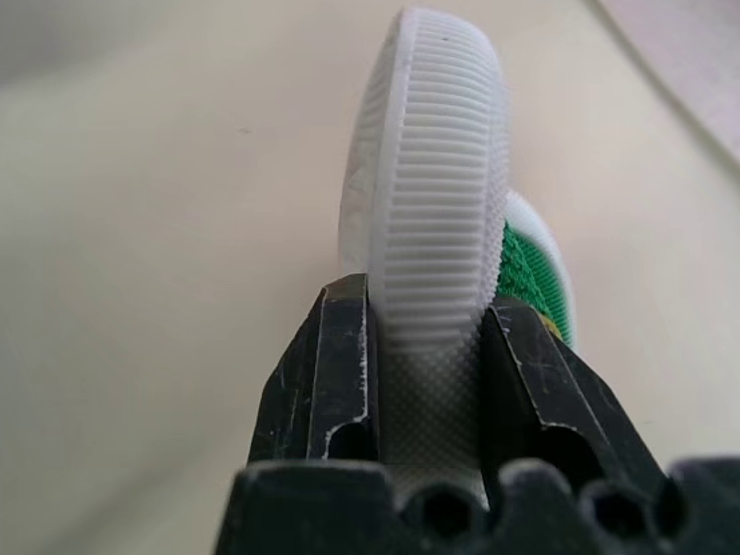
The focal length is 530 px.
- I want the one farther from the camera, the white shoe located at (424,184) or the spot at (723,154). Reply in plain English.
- That would be the spot at (723,154).
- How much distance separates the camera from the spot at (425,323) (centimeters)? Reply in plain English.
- 7.6 centimetres or so.
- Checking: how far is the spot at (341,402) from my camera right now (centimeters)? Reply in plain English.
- I'd say 6.2 centimetres.
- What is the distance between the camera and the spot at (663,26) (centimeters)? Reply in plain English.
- That's 21.0 centimetres.
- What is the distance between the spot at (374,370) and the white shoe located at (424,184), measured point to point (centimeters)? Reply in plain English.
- Just about 2.8 centimetres.
